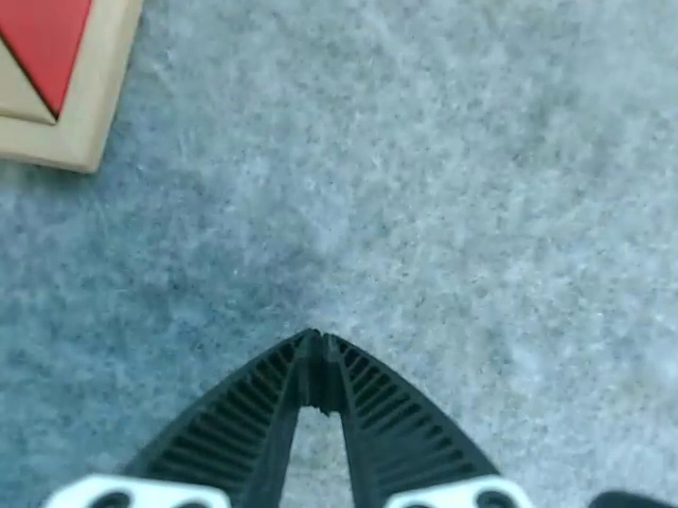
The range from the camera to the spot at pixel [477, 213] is 14.3cm.
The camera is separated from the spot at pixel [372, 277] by 13.7cm.
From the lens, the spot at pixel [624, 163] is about 15.0cm away.
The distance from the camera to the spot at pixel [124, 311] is 12.9cm.
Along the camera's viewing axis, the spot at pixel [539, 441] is 13.6cm out.
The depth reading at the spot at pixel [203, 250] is 13.3cm.
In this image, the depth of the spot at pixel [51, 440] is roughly 12.2cm.
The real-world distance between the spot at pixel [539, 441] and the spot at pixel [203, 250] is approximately 10.9cm.
